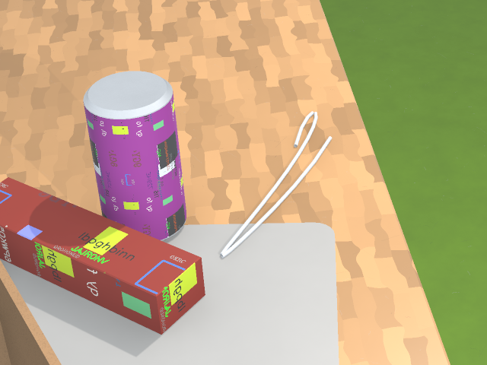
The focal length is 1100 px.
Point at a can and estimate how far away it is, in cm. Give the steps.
Pixel: (137, 152)
Opposite edges: (125, 71), (143, 233)
Apparent size = √((143 - 125)² + (233 - 71)²) = 163 px
Physical size ≈ 12.4 cm
Distance = focal length × physical size / apparent size = 1100 × 12.4 / 163 = 83.7 cm
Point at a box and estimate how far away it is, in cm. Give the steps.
Pixel: (97, 257)
Opposite edges: (79, 295), (110, 220)
Apparent size = √((110 - 79)² + (295 - 220)²) = 81 px
Physical size ≈ 6.0 cm
Distance = focal length × physical size / apparent size = 1100 × 6.0 / 81 = 81.5 cm
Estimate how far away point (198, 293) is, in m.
0.791
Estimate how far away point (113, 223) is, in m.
0.819
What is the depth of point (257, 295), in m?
0.797
